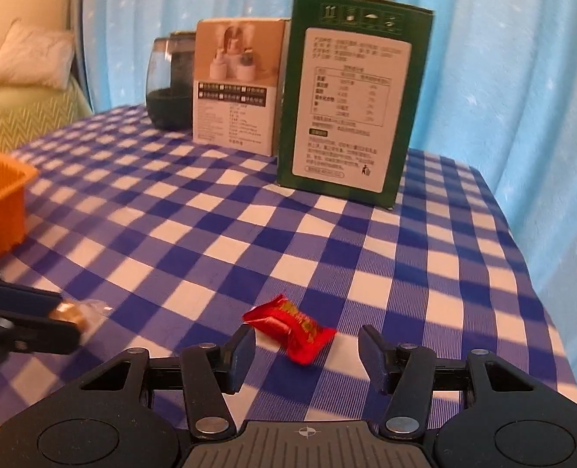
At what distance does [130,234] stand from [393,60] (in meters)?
0.270

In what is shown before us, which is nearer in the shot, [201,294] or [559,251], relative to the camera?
[201,294]

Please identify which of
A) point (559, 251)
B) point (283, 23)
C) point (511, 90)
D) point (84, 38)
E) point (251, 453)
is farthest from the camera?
point (84, 38)

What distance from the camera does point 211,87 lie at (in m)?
0.401

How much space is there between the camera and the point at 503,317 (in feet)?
0.646

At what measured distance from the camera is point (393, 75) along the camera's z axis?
0.250 m

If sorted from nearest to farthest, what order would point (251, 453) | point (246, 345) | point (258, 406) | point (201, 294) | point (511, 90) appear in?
point (251, 453) → point (246, 345) → point (258, 406) → point (201, 294) → point (511, 90)

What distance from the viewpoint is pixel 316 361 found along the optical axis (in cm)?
17.3

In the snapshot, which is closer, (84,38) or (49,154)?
(49,154)

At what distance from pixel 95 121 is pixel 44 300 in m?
0.557

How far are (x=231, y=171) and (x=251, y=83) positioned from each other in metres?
0.120

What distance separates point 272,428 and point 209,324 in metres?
0.143

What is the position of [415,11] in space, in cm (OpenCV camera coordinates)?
(10.4, -19.2, 21.3)

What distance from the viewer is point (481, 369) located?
0.069 m

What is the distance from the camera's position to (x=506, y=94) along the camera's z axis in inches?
16.08

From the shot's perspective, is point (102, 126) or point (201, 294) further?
point (102, 126)

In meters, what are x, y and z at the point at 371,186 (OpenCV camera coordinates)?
(0.081, -0.047, 0.311)

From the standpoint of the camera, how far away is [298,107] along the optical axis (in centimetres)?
29.3

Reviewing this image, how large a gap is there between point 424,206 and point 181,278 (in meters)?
0.258

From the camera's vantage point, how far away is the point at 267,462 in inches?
1.77

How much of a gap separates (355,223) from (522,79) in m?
0.409

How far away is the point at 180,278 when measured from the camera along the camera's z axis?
0.219 meters

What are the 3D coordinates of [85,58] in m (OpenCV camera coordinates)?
(-0.910, -0.792, 1.080)
